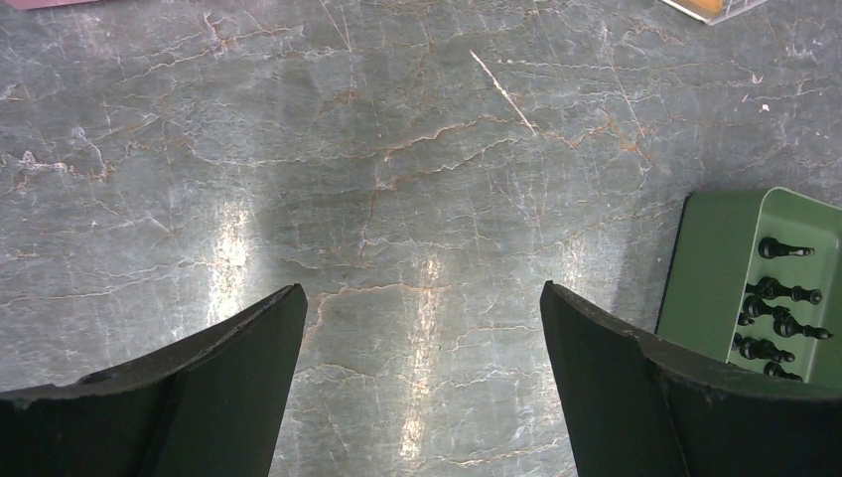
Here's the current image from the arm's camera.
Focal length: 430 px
Of the green tray at <729, 219> and the small pawn at <787, 327>, which would the gripper's fingertips have to travel a shorter distance to reach? Answer in JSON.
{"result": "green tray"}
Along the image's horizontal axis, which side of the jaws does the black pawn at <772, 248> fall on? Answer in JSON.
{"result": "right"}
would the gripper's fingertips end up short of the black pawn at <772, 248> after going 0.09m forward? Answer in JSON.
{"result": true}
In the image, is the small pawn at <787, 327> down or up with respect to the black pawn at <772, 248>? Answer in JSON.
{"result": "down"}
